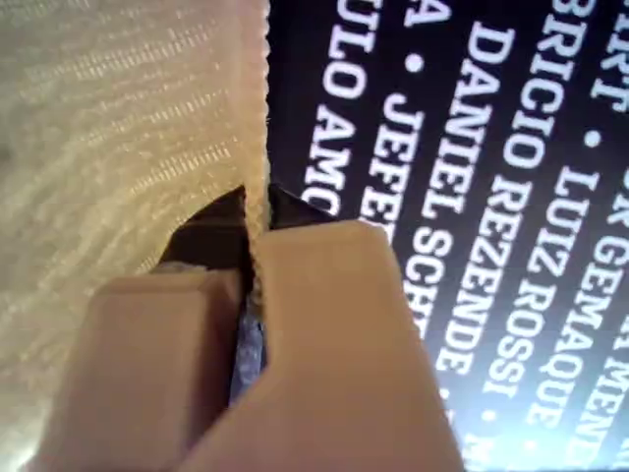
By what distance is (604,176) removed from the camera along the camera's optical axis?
0.352 metres

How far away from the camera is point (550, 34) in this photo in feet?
1.063

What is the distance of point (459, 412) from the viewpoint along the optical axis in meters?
0.425

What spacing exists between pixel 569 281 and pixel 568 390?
9.8cm

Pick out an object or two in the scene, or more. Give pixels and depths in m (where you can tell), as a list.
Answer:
- dark banner (472, 167): 0.356 m
- pale yellow cloth (119, 138)

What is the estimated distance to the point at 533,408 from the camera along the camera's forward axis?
0.419 meters

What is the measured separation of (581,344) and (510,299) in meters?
0.072

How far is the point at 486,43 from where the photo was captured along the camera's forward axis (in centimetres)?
32.8

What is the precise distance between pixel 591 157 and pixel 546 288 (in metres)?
0.101

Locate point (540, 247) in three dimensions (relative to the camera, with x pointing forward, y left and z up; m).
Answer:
(0.372, -0.162, 0.006)

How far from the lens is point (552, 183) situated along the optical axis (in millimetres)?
356

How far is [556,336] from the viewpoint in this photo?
395 millimetres

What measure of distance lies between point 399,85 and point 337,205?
9.4 centimetres

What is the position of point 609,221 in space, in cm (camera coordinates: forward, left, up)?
(36.3, -21.0, 2.5)

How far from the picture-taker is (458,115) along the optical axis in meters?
0.345
